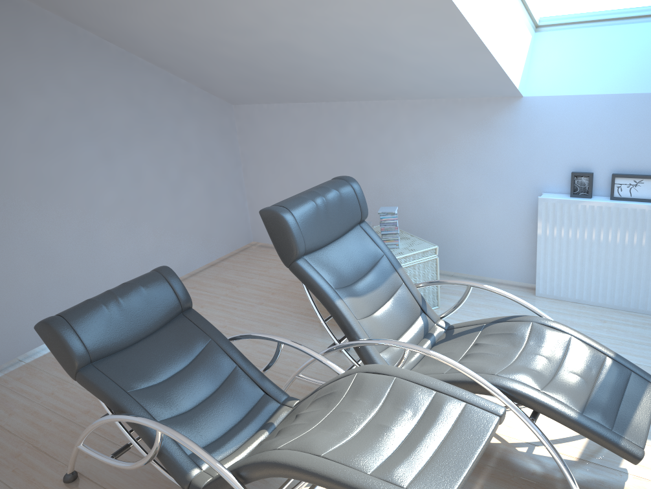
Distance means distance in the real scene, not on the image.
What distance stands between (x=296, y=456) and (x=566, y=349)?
61.2 inches

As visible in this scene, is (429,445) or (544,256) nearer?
(429,445)

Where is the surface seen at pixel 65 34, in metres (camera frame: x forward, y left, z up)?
(4.29, 1.94, 1.57)

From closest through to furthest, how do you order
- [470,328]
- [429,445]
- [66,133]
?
[429,445] → [470,328] → [66,133]

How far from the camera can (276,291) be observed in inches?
198

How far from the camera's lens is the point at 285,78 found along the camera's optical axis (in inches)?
185

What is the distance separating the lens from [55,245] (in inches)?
174

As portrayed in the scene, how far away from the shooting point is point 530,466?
2778mm

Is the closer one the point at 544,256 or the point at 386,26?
the point at 386,26

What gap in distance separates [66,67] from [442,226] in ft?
10.6

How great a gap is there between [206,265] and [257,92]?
177cm

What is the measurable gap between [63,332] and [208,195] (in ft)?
10.4

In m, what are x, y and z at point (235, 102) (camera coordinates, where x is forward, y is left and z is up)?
(5.65, 0.89, 1.40)

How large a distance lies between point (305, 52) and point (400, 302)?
1946 millimetres

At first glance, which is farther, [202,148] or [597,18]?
[202,148]

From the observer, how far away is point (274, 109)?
18.0ft

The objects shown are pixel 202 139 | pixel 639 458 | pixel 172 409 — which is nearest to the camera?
pixel 639 458

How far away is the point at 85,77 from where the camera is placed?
446cm

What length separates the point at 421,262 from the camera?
167 inches

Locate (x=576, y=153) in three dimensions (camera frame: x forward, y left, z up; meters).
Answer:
(4.06, -1.78, 0.64)

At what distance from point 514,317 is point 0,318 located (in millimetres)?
3527

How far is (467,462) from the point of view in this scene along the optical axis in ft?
6.20

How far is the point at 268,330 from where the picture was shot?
436 cm
